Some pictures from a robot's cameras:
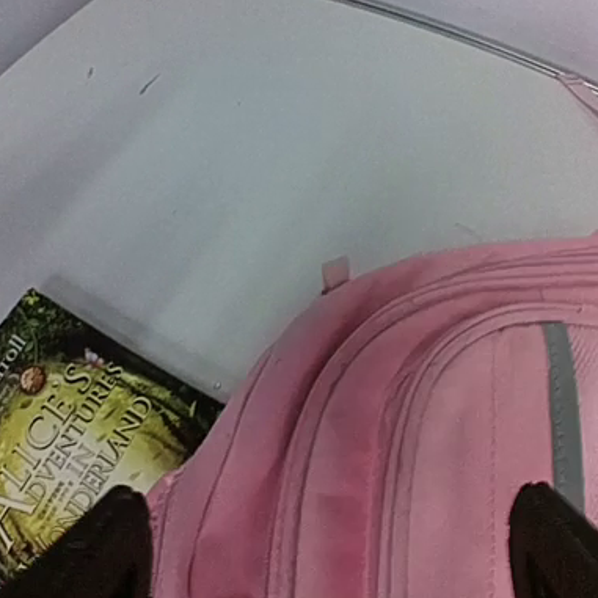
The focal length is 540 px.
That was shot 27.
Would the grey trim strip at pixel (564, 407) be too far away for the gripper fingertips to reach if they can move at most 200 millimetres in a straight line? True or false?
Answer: false
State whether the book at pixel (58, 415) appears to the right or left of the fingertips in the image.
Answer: left
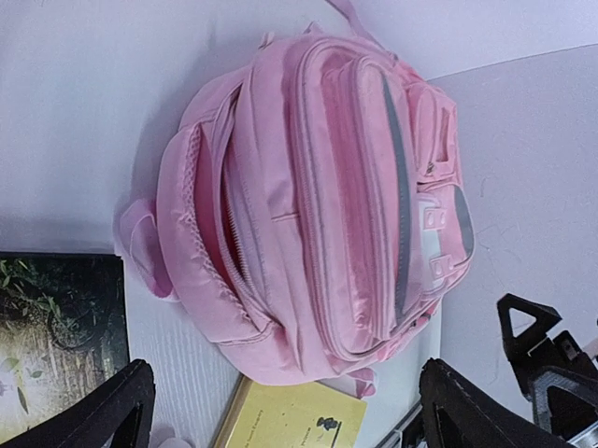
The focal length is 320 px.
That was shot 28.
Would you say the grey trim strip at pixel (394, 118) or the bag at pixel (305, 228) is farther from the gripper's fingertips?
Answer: the grey trim strip
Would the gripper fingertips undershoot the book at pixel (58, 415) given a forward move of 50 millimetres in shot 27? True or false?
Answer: true
